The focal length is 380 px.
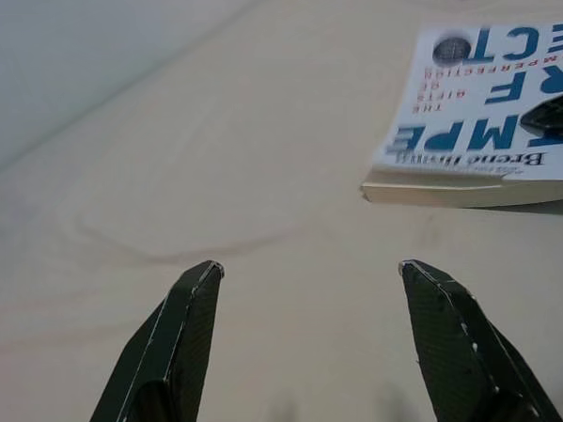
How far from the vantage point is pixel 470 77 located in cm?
35.2

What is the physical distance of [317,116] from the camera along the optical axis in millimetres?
436

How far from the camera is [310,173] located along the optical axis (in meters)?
0.372

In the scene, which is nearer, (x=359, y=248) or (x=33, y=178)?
(x=359, y=248)

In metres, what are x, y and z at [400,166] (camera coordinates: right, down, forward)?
(0.097, -0.036, 0.311)

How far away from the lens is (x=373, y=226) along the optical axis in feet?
0.980

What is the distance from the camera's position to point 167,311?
81 mm

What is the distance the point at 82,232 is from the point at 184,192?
158 millimetres

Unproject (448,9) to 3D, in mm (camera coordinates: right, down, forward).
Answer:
(204, -245, 464)

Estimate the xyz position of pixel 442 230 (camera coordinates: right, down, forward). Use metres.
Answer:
(0.113, 0.014, 0.271)

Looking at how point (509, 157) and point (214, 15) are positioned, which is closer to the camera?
point (509, 157)

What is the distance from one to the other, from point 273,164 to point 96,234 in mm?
242

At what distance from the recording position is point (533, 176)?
24.9 centimetres

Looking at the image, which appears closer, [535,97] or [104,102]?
[535,97]

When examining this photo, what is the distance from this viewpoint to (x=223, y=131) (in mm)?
518

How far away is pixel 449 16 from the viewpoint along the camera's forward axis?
1.478 ft

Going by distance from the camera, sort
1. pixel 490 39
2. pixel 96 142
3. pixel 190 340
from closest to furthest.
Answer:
pixel 190 340, pixel 490 39, pixel 96 142

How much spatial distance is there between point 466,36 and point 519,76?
109 millimetres

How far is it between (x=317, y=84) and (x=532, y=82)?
0.809 feet

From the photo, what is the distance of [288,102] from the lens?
491 millimetres

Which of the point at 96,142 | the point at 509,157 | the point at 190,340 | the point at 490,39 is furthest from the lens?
the point at 96,142

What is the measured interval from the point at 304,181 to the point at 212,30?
0.647m

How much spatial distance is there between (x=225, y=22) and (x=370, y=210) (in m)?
0.724
